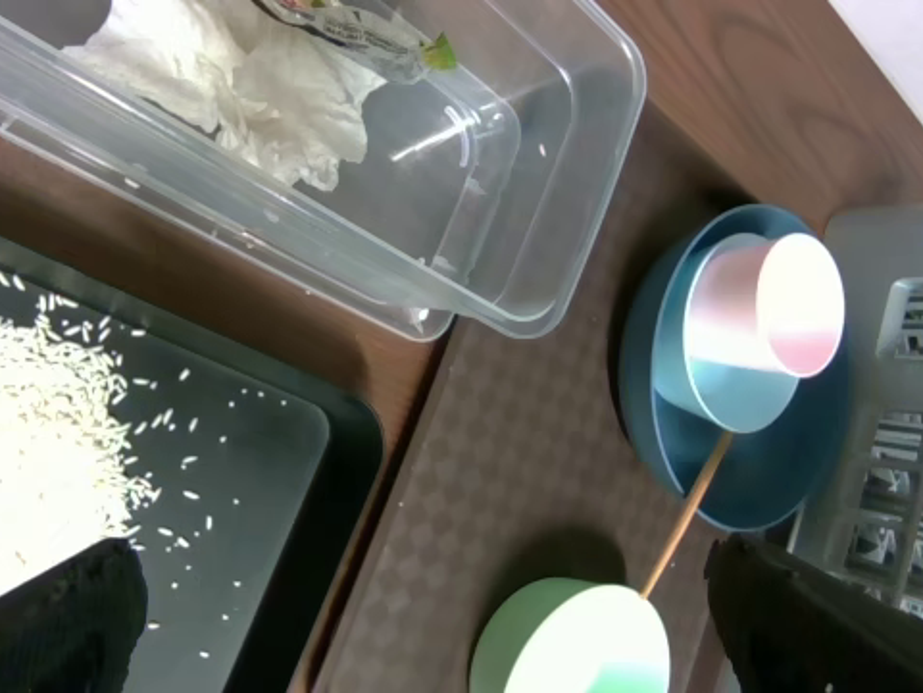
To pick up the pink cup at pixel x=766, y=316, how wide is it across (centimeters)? About 8.4 centimeters across.
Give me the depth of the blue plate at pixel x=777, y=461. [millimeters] I'd say 426 millimeters.
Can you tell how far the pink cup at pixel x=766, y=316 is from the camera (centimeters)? I'd estimate 31.9 centimeters.
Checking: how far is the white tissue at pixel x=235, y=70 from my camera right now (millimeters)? Close to 237 millimeters.
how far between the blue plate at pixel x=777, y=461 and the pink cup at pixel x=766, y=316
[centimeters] I get 15.7 centimeters.
